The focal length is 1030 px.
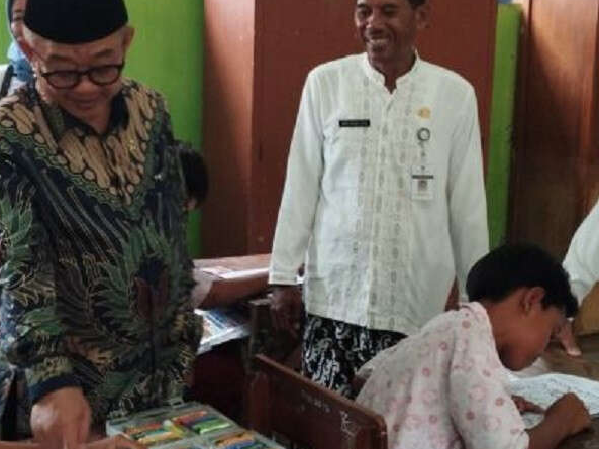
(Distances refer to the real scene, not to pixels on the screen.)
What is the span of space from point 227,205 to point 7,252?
121 inches

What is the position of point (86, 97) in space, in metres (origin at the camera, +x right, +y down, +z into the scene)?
(-0.35, -0.21, 1.69)

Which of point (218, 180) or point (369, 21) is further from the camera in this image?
point (218, 180)

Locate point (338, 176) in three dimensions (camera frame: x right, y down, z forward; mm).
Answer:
(101, -125, 2694)

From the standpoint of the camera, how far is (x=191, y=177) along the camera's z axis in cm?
284

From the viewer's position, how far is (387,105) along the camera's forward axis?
8.62 feet

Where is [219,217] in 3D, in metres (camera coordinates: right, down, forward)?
(-0.37, -0.03, 4.79)

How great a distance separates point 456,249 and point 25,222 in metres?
1.34

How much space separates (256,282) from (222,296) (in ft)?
0.36

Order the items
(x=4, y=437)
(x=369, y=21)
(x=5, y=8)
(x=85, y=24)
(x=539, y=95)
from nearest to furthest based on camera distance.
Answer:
(x=85, y=24), (x=4, y=437), (x=369, y=21), (x=5, y=8), (x=539, y=95)

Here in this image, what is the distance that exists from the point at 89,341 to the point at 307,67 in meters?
3.00

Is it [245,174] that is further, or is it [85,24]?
[245,174]

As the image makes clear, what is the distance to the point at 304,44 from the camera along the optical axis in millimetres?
4558

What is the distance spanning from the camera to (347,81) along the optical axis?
2698 millimetres

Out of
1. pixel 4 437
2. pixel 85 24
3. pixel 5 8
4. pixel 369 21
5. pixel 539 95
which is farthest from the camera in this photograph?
pixel 539 95

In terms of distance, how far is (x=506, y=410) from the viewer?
1.82 meters

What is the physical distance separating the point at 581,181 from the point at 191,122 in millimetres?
2030

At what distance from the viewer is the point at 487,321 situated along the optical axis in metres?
1.94

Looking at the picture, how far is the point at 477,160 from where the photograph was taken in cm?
265

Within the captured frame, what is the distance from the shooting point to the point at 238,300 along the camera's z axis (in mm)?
3088

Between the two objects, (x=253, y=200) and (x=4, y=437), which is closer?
(x=4, y=437)

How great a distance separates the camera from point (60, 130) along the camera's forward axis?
5.63 feet

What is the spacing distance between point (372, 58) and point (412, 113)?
6.9 inches
